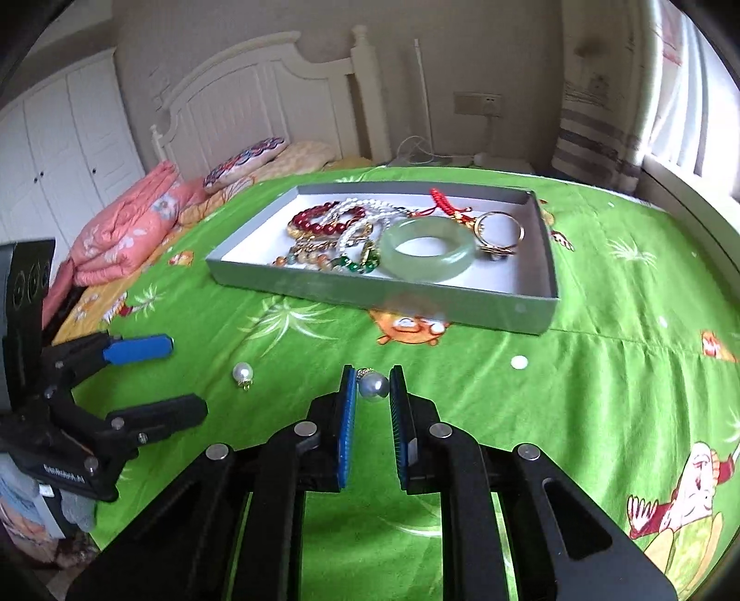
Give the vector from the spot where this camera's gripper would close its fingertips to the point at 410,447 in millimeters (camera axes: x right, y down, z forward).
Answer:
(10, 4, -55)

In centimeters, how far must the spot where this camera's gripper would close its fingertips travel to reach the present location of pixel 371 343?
5.2

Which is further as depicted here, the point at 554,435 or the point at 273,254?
the point at 273,254

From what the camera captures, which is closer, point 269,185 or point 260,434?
point 260,434

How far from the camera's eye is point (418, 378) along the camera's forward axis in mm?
156

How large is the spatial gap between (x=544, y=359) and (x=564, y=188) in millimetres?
314

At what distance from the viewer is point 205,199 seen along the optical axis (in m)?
1.027

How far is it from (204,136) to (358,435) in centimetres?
169.3

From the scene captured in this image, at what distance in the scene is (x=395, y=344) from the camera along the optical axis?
0.578 ft

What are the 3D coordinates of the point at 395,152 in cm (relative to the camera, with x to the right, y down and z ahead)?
(9.1, -60.1, 100.4)

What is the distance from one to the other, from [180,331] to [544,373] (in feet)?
0.956

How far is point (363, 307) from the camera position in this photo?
0.200 m

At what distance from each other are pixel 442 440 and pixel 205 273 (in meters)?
0.308

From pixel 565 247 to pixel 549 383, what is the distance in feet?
0.498

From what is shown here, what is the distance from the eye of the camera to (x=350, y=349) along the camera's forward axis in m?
0.179

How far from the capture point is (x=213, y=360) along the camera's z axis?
0.189 meters

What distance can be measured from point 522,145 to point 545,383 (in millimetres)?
1035

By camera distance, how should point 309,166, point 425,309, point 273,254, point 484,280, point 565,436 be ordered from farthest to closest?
point 309,166, point 273,254, point 484,280, point 425,309, point 565,436

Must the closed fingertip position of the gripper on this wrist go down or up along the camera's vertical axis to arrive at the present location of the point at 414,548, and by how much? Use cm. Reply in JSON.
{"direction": "down", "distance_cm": 7.0}

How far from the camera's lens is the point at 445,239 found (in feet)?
0.776

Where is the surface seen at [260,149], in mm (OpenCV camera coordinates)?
(-417, -583, 884)

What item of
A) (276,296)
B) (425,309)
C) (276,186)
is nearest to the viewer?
(425,309)

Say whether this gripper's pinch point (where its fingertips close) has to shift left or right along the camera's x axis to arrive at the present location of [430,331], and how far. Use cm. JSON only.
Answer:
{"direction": "right", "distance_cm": 3.6}

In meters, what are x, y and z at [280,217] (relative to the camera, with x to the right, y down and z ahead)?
(-0.113, -0.109, 0.327)

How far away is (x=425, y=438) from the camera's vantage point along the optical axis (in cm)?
7.8

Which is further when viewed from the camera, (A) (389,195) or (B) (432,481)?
(A) (389,195)

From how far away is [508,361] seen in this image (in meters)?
0.152
